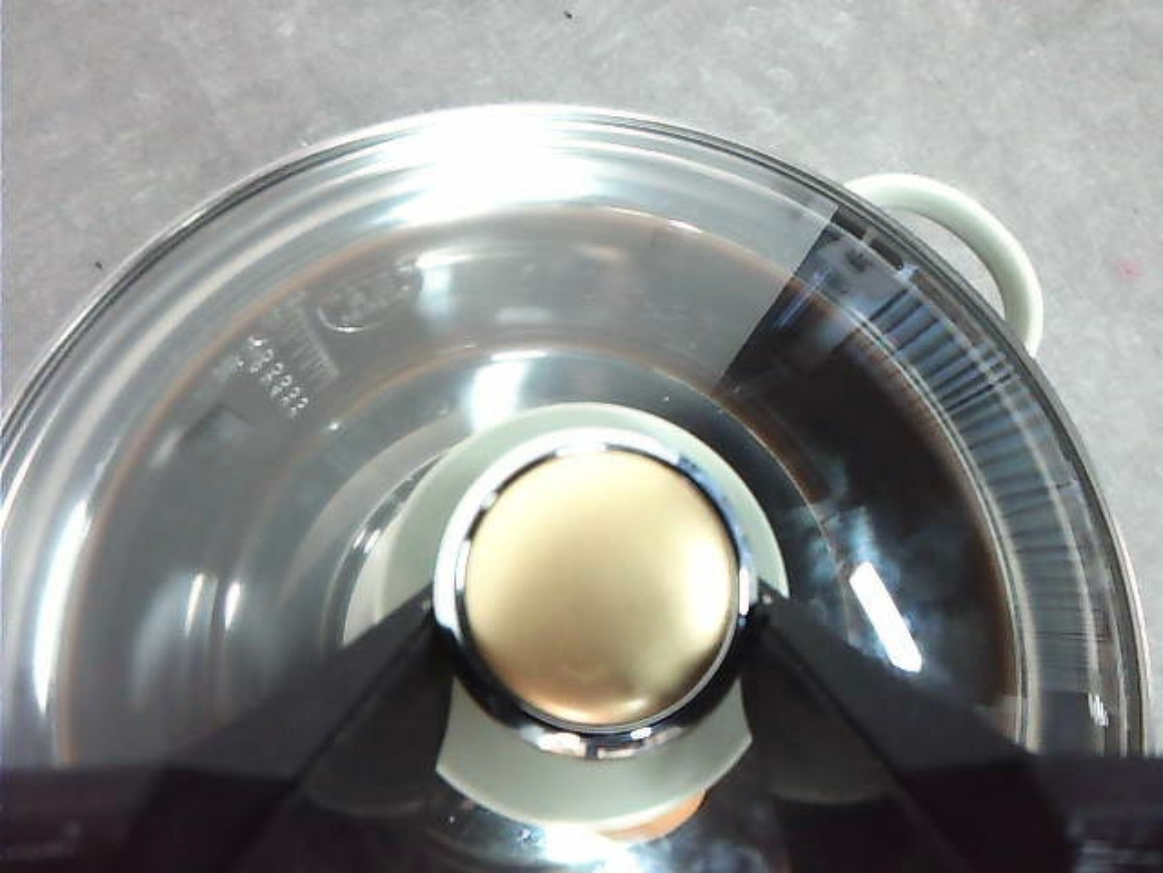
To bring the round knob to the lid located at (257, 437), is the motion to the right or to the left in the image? Left.
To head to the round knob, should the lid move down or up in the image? Down.
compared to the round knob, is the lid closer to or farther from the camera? Farther.
